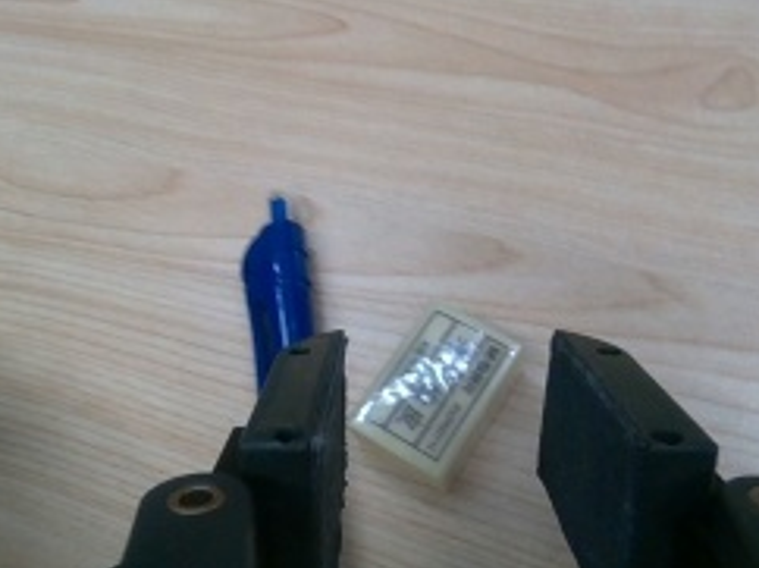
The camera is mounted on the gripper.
I'm about to grab the small labelled eraser. How wide is it?
[a] 2.2 centimeters
[b] 4.8 centimeters
[c] 10.3 centimeters
Answer: a
The small labelled eraser length?
[a] 5.3 centimeters
[b] 3.2 centimeters
Answer: b
What's nearer the camera in this picture, the small labelled eraser or the blue pen at <274, 268>?
[a] the blue pen
[b] the small labelled eraser
Answer: b
How much is the distance from the blue pen at <274, 268> to the small labelled eraser at <428, 409>?
[a] 1.0 centimeters
[b] 5.0 centimeters
[c] 2.3 centimeters
[d] 11.0 centimeters
Answer: b
